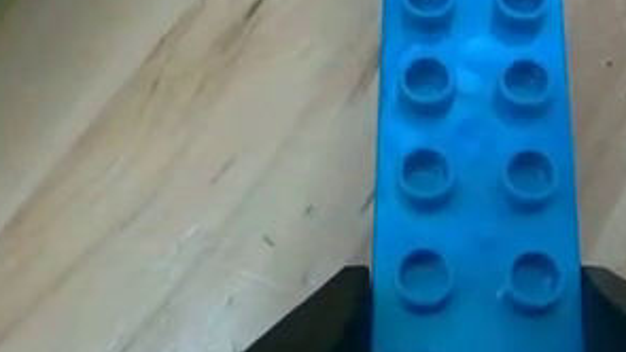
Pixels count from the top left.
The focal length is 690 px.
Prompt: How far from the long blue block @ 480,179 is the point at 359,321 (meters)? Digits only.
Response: 0.028

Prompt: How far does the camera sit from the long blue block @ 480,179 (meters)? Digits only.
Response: 0.099

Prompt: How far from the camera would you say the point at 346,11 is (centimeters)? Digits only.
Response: 12.2

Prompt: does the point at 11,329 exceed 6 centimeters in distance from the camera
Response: yes

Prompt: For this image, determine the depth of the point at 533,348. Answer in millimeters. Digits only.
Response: 90

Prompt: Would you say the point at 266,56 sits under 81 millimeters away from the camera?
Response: no

